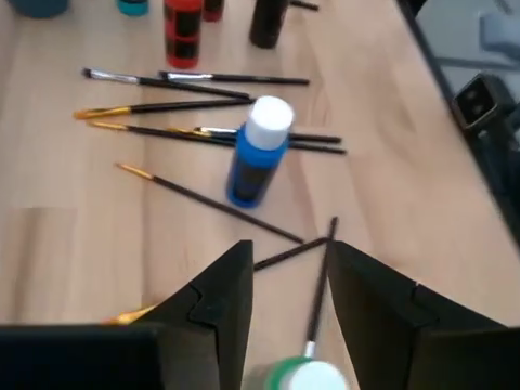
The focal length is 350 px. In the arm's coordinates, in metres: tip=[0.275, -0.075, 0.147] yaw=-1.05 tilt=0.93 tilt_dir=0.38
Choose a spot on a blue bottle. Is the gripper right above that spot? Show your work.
Blue bottle: pixel (263, 131)
Spot straight below the gripper: (235, 344)
Gap right in the picture ≈ 0.000 m
Gap up in the picture ≈ 0.099 m
Picture right, in the arm's axes = (cos(yaw), sin(yaw)) = (cos(-1.05), sin(-1.05)) = (0.498, -0.867)
Picture up, in the arm's axes = (-sin(yaw), cos(yaw)) = (0.867, 0.498)
Move = gap right * picture right + gap up * picture up = 0.000 * (0.498, -0.867) + 0.099 * (0.867, 0.498) = (0.086, 0.049) m
Goal = tip + move = (0.275, -0.075) + (0.086, 0.049) = (0.361, -0.026) m
Distance to move = sqrt(0.086^2 + 0.049^2) = 0.099 m
Lined up (within 0.02 m)? 0.099 >= 0.02, so no
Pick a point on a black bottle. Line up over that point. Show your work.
Black bottle: pixel (271, 23)
Spot straight below the gripper: (235, 344)
Gap right in the picture ≈ 0.018 m
Gap up in the picture ≈ 0.295 m
Picture right, in the arm's axes = (cos(yaw), sin(yaw)) = (cos(-1.05), sin(-1.05)) = (0.498, -0.867)
Picture up, in the arm's axes = (-sin(yaw), cos(yaw)) = (0.867, 0.498)
Move = gap right * picture right + gap up * picture up = 0.018 * (0.498, -0.867) + 0.295 * (0.867, 0.498) = (0.265, 0.131) m
Goal = tip + move = (0.275, -0.075) + (0.265, 0.131) = (0.540, 0.056) m
Distance to move = sqrt(0.265^2 + 0.131^2) = 0.296 m
Lined up before moving (within 0.02 m)? 0.296 >= 0.02, so no
